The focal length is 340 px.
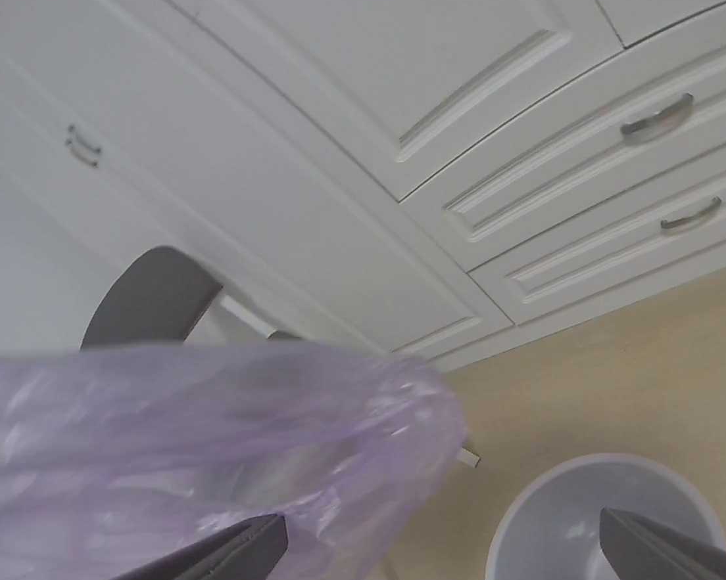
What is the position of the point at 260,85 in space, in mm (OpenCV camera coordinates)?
(-164, -314, 496)

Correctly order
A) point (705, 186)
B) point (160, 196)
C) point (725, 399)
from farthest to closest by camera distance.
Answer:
point (160, 196) > point (705, 186) > point (725, 399)

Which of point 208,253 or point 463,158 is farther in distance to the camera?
point 208,253

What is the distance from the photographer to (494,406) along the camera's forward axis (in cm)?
68.7

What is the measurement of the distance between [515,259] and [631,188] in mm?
230

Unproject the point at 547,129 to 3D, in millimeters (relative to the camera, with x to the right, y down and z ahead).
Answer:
(239, -229, 407)

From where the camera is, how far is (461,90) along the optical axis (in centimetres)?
42.3

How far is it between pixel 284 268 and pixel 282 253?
0.04 meters

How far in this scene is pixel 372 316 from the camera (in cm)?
80.2

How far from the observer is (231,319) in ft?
3.15

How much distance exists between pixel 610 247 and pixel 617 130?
207mm

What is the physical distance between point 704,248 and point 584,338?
0.979ft

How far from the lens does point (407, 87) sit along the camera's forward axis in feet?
1.46

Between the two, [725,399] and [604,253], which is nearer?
[725,399]

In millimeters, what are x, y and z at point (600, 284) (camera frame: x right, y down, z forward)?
(441, -24, 546)

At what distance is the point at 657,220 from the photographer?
423 mm

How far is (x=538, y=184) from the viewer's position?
1.528 ft

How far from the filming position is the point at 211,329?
1.04 metres

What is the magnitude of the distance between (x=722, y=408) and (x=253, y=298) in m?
0.99

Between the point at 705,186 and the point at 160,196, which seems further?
the point at 160,196

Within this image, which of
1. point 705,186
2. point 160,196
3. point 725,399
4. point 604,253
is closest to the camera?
point 725,399

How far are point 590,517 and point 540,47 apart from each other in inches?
23.69

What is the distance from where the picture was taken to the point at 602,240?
1.601 ft
